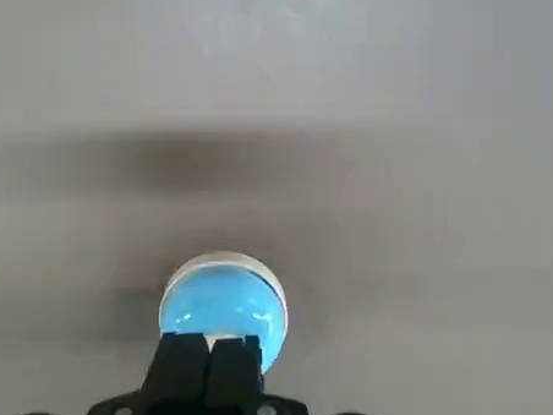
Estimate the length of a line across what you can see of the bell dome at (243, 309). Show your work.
Real size ≈ 5.9 cm
Opposite edges: (170, 282), (287, 326)
Apparent size = √((287 - 170)² + (326 - 282)²) = 125 px
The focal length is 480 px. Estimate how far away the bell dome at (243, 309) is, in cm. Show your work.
Distance from the camera = focal length × real size / apparent size = 480 × 5.9 / 125 = 22.7 cm
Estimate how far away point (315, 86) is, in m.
0.211
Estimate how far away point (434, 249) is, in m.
0.231
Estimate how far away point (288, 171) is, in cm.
22.0
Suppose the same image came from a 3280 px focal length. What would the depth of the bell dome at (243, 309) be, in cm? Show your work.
Distance from the camera = focal length × real size / apparent size = 3280 × 5.9 / 125 = 154.8 cm
